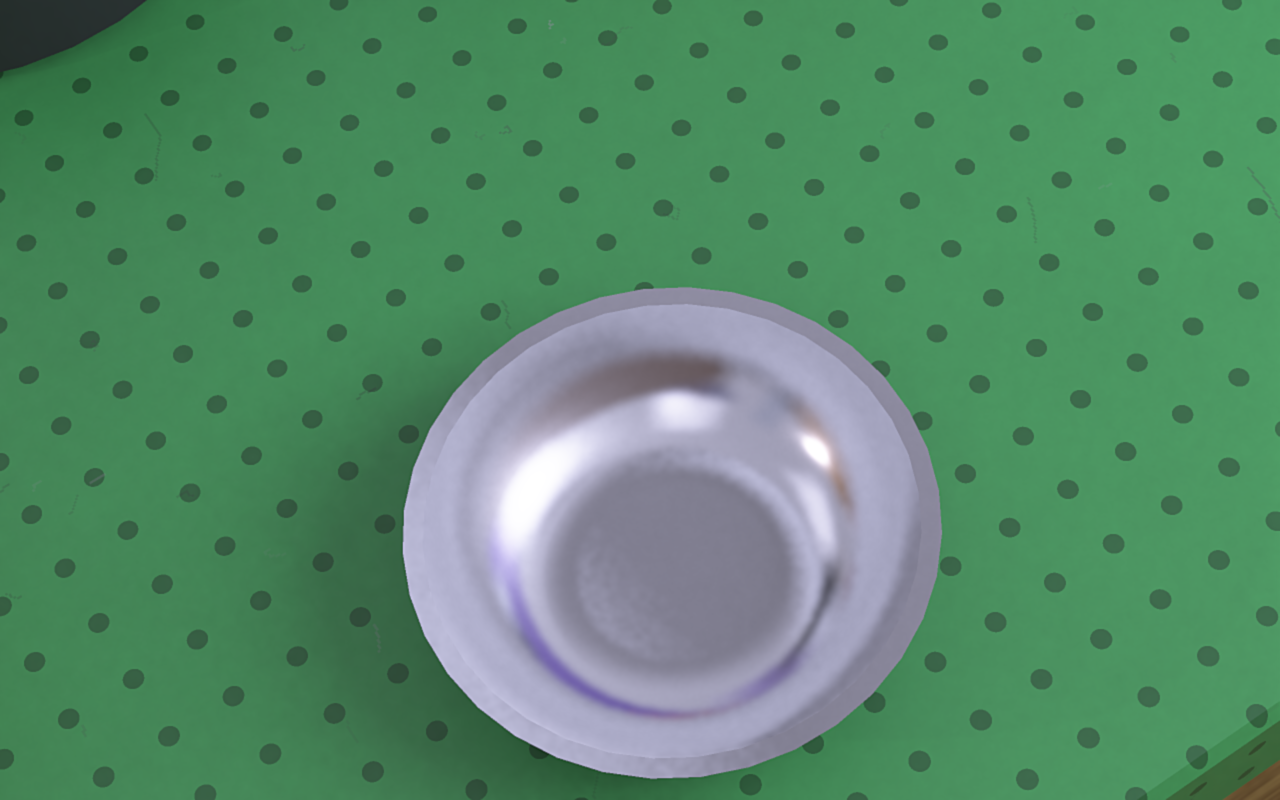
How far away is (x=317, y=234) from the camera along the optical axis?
17.53 inches

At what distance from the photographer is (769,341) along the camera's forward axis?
0.410 metres

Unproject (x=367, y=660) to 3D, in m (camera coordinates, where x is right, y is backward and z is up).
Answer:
(-0.042, -0.409, -0.040)

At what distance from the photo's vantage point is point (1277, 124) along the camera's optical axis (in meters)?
0.444

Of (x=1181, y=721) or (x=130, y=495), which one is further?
(x=130, y=495)

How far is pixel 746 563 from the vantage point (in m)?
0.409

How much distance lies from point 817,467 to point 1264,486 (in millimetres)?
70

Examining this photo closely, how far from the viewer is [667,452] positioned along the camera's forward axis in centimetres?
41.8

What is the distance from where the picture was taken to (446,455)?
1.318ft

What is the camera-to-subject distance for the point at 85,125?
458mm

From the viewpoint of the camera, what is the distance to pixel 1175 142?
44.4cm

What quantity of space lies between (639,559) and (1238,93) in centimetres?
13.2

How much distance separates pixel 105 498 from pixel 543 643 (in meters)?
0.077

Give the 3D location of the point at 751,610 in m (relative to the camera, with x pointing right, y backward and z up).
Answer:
(0.017, -0.405, -0.032)

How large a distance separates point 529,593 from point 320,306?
66 millimetres

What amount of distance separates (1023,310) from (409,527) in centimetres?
10.9

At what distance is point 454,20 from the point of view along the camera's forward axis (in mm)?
464

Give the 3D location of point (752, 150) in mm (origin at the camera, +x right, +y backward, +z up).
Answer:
(19, -448, 42)
